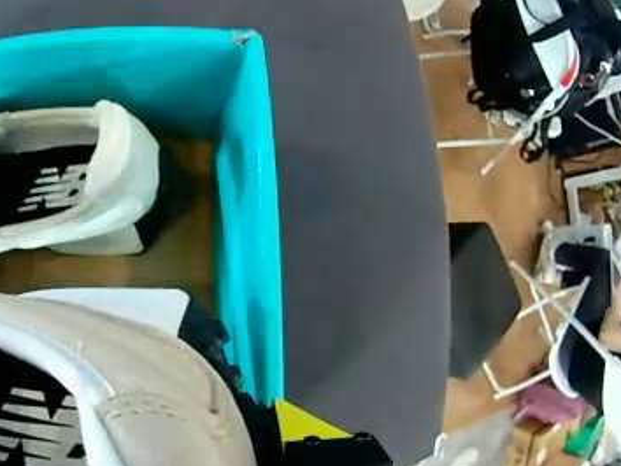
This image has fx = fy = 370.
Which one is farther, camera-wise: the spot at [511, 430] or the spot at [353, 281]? the spot at [511, 430]
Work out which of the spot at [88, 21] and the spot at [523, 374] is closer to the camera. the spot at [88, 21]
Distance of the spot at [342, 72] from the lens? 13.7 in
